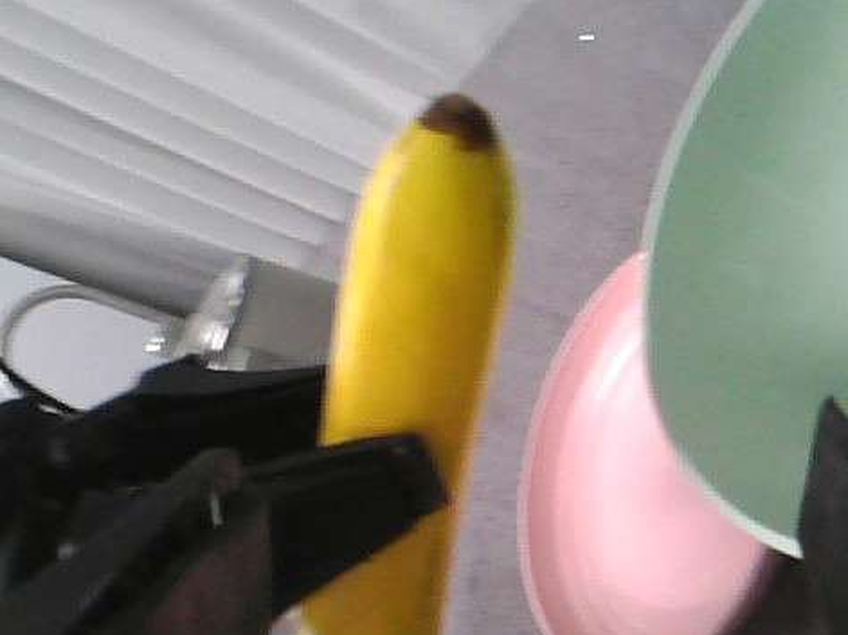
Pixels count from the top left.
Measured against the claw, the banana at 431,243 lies left.
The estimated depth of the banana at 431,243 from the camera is 20.2 cm.
